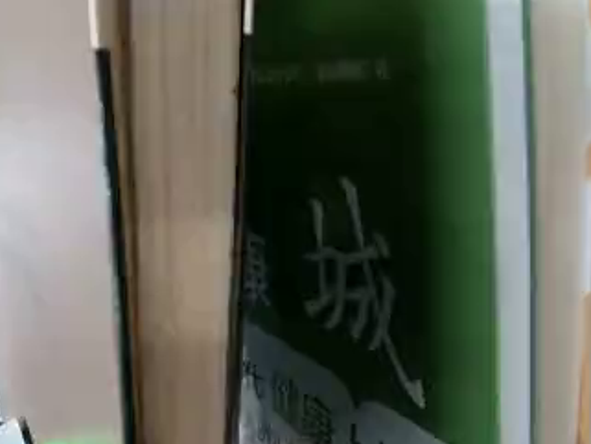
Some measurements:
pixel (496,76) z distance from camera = 12.6 centimetres
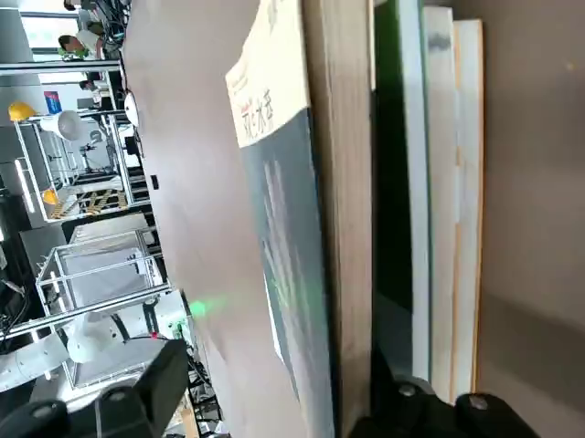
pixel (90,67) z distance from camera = 164.0 centimetres
